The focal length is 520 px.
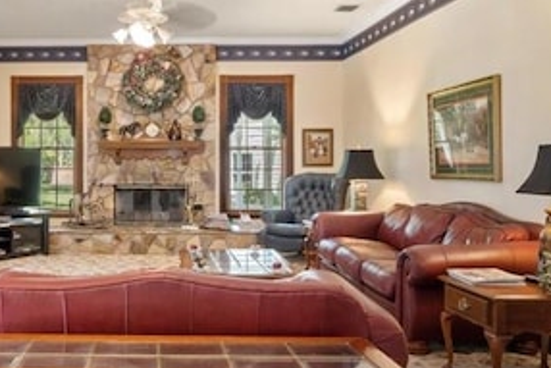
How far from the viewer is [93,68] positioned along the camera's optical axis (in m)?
7.25

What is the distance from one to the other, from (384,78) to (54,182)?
4.80 m

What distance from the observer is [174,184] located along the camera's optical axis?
7623 millimetres

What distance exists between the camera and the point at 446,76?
555 cm

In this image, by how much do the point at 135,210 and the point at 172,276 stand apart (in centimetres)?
597

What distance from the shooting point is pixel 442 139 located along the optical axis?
561cm

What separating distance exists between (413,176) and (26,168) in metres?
4.86

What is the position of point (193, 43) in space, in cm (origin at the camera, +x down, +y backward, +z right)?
(-209, -756, -125)

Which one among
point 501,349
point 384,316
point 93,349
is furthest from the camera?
point 501,349

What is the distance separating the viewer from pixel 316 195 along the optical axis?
743cm

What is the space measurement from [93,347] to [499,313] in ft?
7.86

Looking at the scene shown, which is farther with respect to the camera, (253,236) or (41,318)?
(253,236)

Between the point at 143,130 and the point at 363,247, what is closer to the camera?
the point at 363,247

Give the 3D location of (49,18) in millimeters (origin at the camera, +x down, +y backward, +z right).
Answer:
(-2094, -5998, -2838)

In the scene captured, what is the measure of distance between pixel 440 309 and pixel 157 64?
5.19 m

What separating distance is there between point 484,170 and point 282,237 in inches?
102

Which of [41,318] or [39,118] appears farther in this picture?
[39,118]

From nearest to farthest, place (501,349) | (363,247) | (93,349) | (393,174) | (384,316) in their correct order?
(93,349) < (384,316) < (501,349) < (363,247) < (393,174)

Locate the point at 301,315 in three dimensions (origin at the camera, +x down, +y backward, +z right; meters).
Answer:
(0.44, -1.86, 0.07)

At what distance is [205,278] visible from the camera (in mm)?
1834

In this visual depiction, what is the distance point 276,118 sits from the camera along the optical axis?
8.02m

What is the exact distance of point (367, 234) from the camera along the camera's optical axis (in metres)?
5.88

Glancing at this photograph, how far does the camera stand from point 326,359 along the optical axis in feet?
5.35
